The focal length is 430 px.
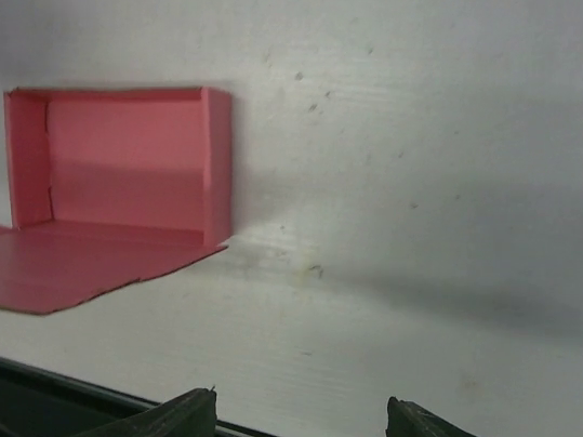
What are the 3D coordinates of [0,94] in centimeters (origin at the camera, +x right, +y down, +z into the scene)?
(-18.3, -7.8, 26.7)

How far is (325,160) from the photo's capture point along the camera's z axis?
22.0 centimetres

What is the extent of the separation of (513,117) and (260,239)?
141 millimetres

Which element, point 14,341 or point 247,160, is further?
point 14,341

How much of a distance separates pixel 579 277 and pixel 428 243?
71 millimetres

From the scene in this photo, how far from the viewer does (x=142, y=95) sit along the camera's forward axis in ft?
0.789

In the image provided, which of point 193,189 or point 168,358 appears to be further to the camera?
point 168,358

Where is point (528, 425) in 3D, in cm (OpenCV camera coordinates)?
(12.3, 10.7, 21.8)

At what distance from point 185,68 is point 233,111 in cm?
3.6

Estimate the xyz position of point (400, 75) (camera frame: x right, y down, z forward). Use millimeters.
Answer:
(53, -69, 203)

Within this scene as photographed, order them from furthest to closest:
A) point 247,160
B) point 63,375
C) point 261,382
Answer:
1. point 63,375
2. point 261,382
3. point 247,160

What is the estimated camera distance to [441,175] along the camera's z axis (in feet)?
0.677

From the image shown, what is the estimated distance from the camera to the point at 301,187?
22.7 cm

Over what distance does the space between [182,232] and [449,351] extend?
0.527 ft

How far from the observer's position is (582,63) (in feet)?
0.595

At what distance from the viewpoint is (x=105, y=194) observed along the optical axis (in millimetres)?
260

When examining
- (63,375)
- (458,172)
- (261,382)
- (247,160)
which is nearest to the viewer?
(458,172)

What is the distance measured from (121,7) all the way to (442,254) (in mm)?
220

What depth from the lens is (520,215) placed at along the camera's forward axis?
20.0 centimetres

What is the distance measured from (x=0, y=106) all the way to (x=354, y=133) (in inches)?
8.85

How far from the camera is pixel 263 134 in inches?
8.92

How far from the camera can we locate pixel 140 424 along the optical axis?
0.274ft

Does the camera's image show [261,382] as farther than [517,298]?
Yes
